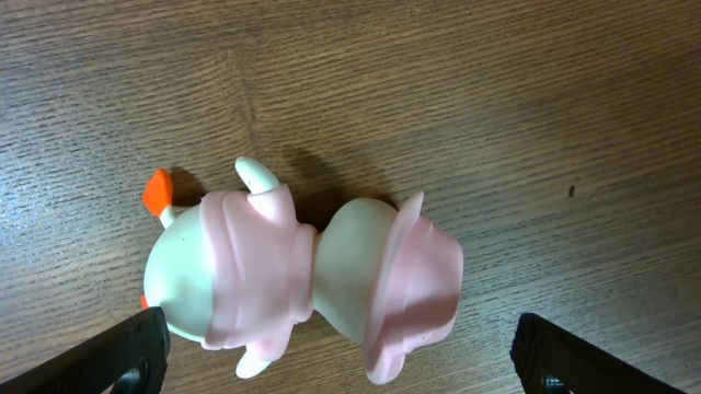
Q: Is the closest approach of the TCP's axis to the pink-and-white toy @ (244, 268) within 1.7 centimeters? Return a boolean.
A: False
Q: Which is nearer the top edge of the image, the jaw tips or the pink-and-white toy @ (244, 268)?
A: The pink-and-white toy @ (244, 268)
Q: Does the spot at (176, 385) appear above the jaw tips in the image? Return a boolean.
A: False
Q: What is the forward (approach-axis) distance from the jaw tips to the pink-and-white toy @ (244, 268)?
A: 1.7 centimeters
